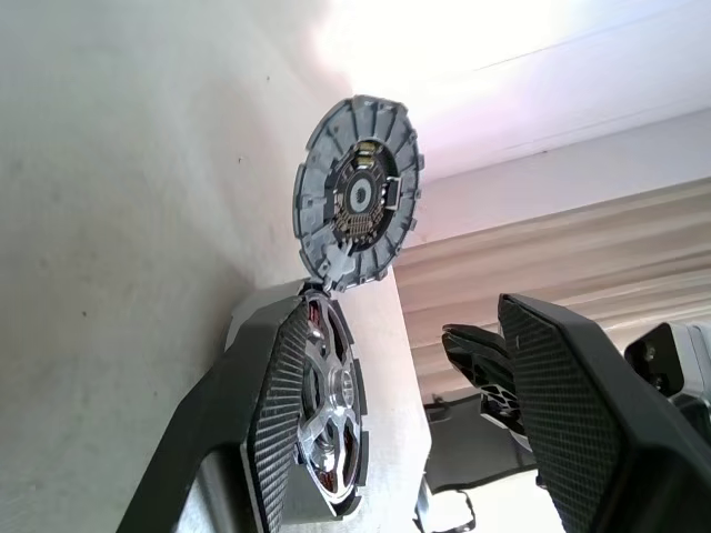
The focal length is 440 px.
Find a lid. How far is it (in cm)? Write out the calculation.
Position in the image: (357, 189)
Edge pixels: (346, 288), (368, 97)
Size in pixels = sqrt((368 - 346)^2 + (288 - 97)^2) = 192 px
Real size: about 7.7 cm
Depth = focal length * real size / size in pixels = 440 * 7.7 / 192 = 17.6 cm
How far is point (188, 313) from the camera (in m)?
0.131
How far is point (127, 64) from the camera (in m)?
0.129
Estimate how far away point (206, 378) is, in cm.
7.4
